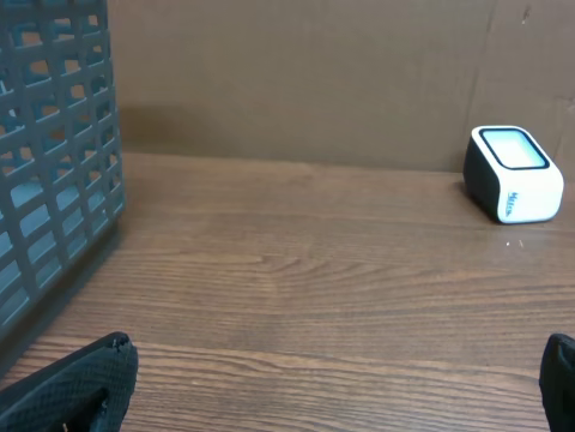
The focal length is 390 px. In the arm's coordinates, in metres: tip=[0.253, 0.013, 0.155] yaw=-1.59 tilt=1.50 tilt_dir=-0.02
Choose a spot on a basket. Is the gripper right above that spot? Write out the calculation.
Basket: pixel (32, 156)
Where the gripper would land: below the picture
Offset right in the picture ≈ -0.196 m
Offset up in the picture ≈ 0.172 m
Picture right, in the arm's axes = (cos(yaw), sin(yaw)) = (cos(-1.59), sin(-1.59)) = (-0.019, -1.000)
Picture up, in the arm's axes = (-sin(yaw), cos(yaw)) = (1.000, -0.019)
Move = offset right × picture right + offset up × picture up = -0.196 × (-0.019, -1.000) + 0.172 × (1.000, -0.019) = (0.176, 0.193) m
New position = tip + move = (0.253, 0.013) + (0.176, 0.193) = (0.429, 0.206) m
Distance to move = √(0.176² + 0.193²) = 0.261 m
Lined up (within 0.02 m)? 0.261 ≥ 0.02, so no
